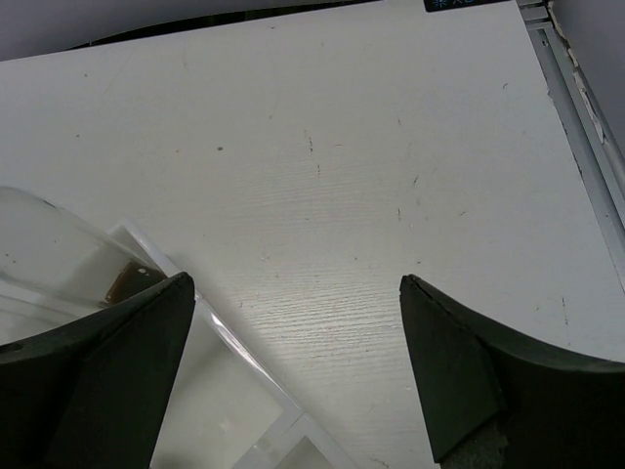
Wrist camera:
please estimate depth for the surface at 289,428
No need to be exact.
0.27 m

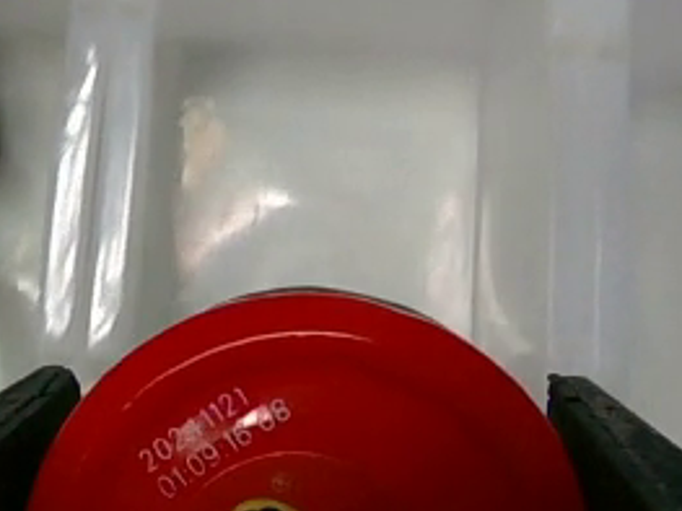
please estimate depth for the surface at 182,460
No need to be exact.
0.10 m

